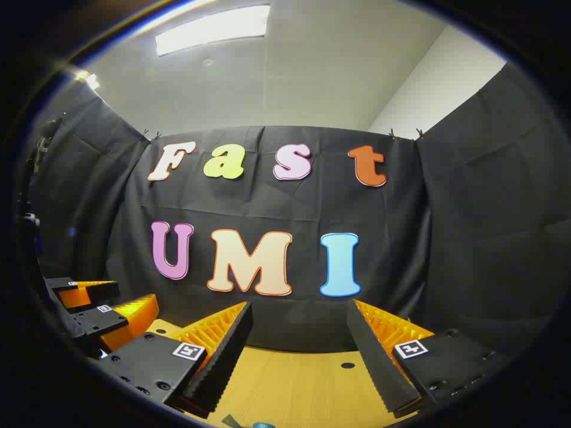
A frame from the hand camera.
1. Next, the distance between point (270, 113) and point (269, 304). Report lengths in millimeters. Number only.
2646
2. Point (194, 117) is how far from the camera in millimeters? Number only.
2408
3. In this picture, how far from the camera is point (281, 197) in millimeters? Number only.
926
